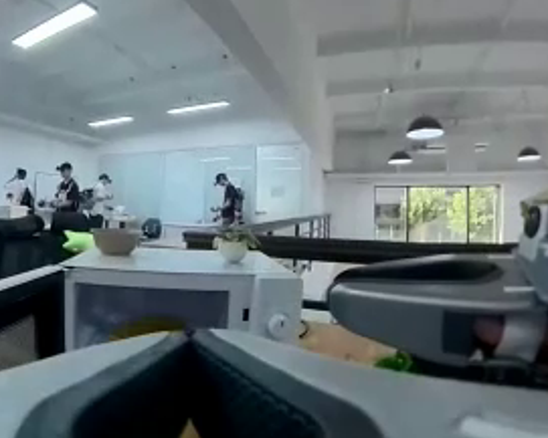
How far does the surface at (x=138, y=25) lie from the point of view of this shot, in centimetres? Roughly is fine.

329 centimetres.

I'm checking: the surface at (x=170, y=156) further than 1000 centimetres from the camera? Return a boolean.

False

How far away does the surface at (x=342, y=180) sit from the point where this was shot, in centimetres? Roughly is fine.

605 centimetres.

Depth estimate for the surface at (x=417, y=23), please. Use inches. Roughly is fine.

142 inches.

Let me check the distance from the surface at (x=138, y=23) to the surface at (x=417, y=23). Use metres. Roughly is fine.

3.76 metres.

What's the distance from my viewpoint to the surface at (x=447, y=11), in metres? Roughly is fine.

3.30 metres.

